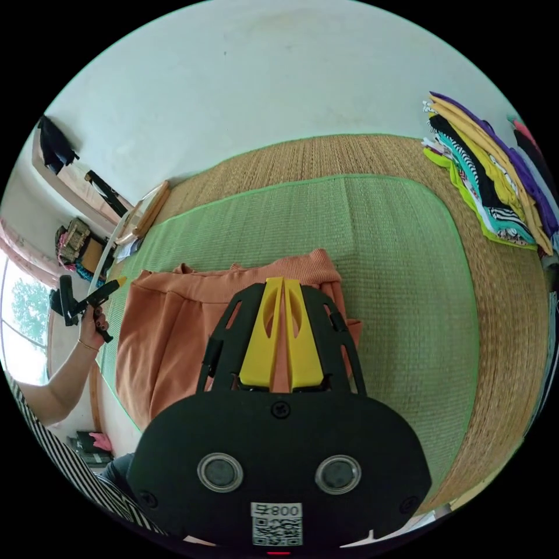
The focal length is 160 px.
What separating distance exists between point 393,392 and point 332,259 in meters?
0.306

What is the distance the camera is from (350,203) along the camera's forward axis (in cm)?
39.5

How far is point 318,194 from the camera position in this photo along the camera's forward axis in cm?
44.4

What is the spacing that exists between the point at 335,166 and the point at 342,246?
0.345 metres

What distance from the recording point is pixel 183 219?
679 millimetres

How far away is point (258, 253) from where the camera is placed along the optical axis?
438 millimetres

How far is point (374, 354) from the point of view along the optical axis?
10.32 inches

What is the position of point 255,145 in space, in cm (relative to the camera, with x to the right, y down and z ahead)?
(-14.2, -74.1, 69.2)

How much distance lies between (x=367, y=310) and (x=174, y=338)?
457 mm

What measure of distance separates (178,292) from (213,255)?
0.161 m

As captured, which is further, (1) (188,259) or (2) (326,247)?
(1) (188,259)

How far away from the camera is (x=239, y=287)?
357mm

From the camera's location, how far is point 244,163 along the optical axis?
672 mm

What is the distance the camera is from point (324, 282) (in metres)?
0.288

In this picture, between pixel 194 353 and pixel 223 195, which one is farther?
pixel 223 195

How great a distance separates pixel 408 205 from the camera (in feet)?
1.104

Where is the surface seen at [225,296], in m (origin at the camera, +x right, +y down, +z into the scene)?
(-0.132, 0.029, 0.362)

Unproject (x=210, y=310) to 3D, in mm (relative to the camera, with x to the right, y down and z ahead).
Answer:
(-169, 63, 362)

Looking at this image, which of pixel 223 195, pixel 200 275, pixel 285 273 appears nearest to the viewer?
pixel 285 273

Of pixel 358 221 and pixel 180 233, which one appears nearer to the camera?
pixel 358 221

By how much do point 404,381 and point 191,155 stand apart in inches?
54.01

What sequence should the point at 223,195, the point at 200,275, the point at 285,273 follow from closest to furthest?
the point at 285,273
the point at 200,275
the point at 223,195

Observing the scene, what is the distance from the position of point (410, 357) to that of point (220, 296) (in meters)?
0.422
